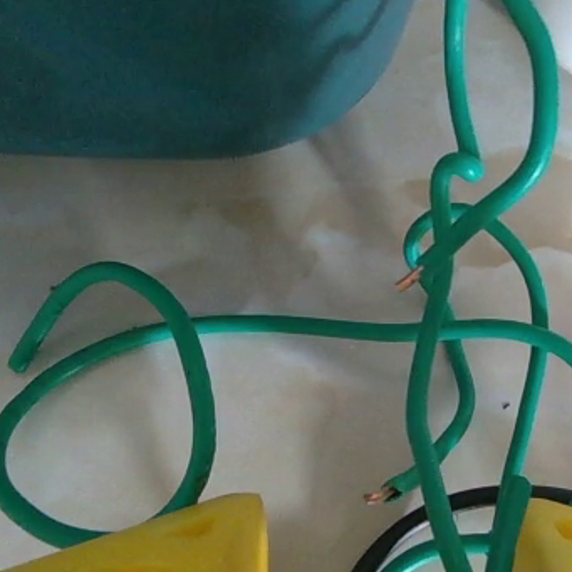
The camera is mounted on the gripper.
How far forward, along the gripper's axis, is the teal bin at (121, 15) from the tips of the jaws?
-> 1.8 cm
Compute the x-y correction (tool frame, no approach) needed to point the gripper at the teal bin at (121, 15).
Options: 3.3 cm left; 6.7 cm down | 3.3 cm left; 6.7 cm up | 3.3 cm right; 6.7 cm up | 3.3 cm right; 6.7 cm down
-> 3.3 cm left; 6.7 cm up
